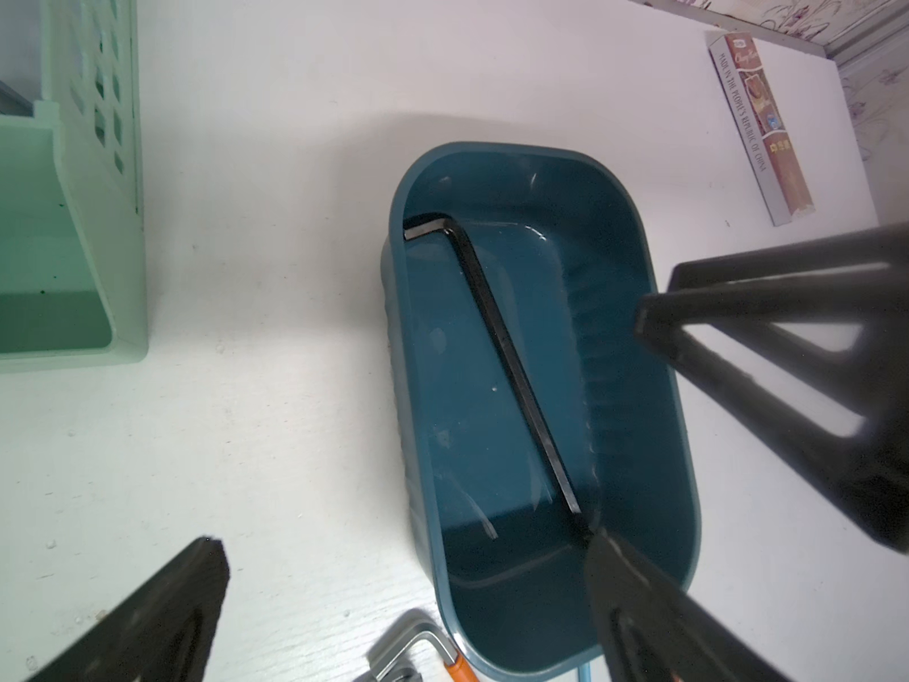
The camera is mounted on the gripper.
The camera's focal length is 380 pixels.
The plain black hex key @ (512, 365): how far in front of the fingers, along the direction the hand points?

That'd be 15.9 centimeters.

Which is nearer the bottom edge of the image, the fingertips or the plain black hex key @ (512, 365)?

The fingertips are closer to the bottom edge than the plain black hex key @ (512, 365).

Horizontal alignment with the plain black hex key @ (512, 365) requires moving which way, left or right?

Right, that's it.

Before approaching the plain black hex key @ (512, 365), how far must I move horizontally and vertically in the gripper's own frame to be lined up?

Move the gripper 7.0 centimeters to the right and 4.5 centimeters down.

